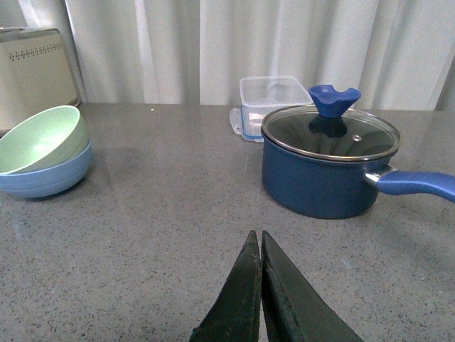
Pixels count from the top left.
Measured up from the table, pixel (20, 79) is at 4 in.
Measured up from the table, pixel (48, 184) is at 1 in.
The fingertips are 6 in off the table.
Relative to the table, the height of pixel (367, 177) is 3 in.
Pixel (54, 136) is 2 in above the table.
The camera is 9 in above the table.
